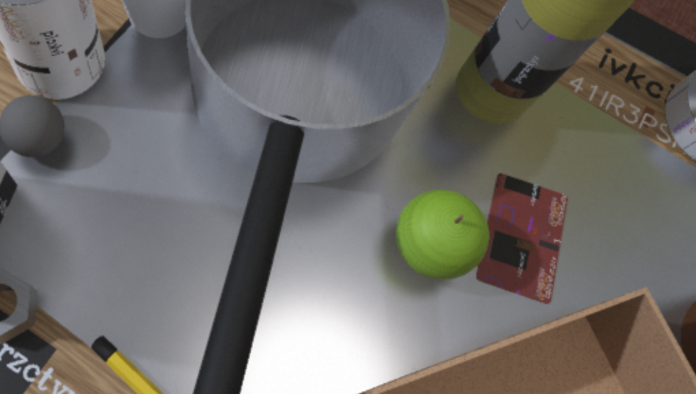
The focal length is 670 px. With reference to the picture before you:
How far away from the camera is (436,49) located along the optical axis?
44.9cm

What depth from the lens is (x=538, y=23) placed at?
0.425 metres

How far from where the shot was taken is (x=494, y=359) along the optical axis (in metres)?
0.464

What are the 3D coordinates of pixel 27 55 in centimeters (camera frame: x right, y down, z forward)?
(-20.6, -9.1, 40.6)

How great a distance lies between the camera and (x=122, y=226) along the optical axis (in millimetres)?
444

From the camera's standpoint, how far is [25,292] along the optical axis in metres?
0.397

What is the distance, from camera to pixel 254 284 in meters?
0.336

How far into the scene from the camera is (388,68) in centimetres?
52.5

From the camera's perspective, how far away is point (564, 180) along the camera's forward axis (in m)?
0.526

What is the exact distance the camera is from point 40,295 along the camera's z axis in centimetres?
41.7
